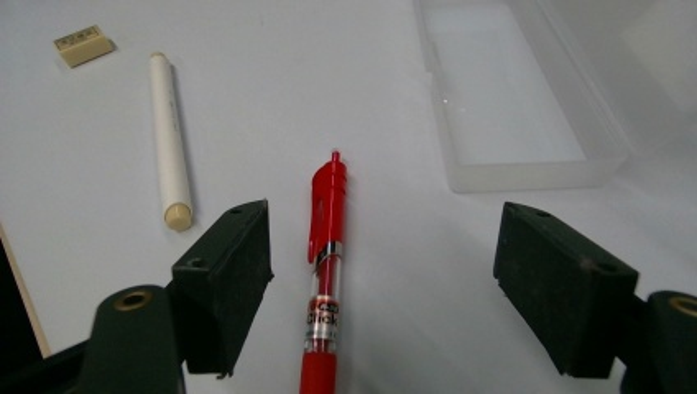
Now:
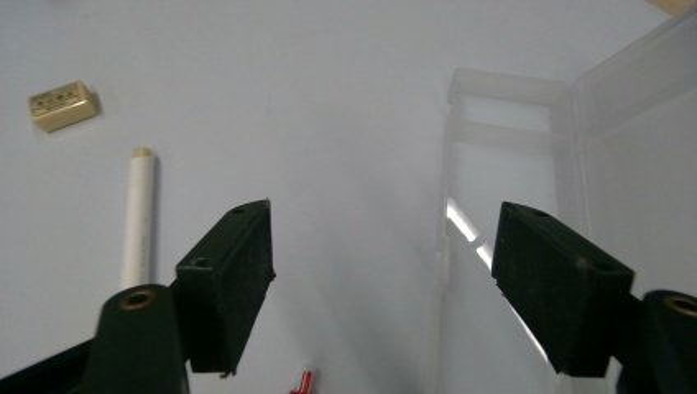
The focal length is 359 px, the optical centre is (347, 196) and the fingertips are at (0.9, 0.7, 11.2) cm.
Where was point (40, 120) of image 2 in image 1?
[65, 53]
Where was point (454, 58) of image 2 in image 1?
out of view
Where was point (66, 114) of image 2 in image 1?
[88, 46]
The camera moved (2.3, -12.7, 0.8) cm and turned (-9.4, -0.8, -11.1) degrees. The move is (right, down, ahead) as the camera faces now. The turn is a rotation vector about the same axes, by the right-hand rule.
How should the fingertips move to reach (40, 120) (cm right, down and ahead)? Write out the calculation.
In image 1: (65, 53)
Lens distortion: small
Without the rotation = (65, 53) rotated by (9.4, 0.8, 11.1) degrees = (87, -76)
Parallax in y = -76 - 120 = -196 px
Pixels from centre = -76 - 196 = -272 px
Depth = (focal length * move down - pixels from centre * move ahead) / parallax = (359 * (-12.7) - (-272) * 0.8) / (-196) = (-4559.3 - (-217.6)) / (-196) = -4341.7 / (-196) = 22.2 cm
Right of the camera ≈ -19.3 cm
Down from the camera ≈ -4.8 cm
From the fingertips = (right, down, depth) - fingertips = (-19.3, -4.8, 22.2) - (0.9, 0.7, 11.2) = (-20.2, -5.5, 11.0) cm
Is that point where the fingertips would close? no
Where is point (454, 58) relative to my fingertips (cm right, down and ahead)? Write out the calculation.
In image 1: out of view, so can't triangulate
Depth by eye ≈ 25.9 cm
Right of the camera = (x - centre x) * depth / focal length = (454 - 347) * 25.9 / 359 = 7.7 cm
Down from the camera = (y - centre y) * depth / focal length = (58 - 196) * 25.9 / 359 = -10.0 cm
From the fingertips = (right, down, depth) - fingertips = (7.7, -10.0, 25.9) - (0.9, 0.7, 11.2) = (6.8, -10.7, 14.7) cm
Is that point where the fingertips would close? no
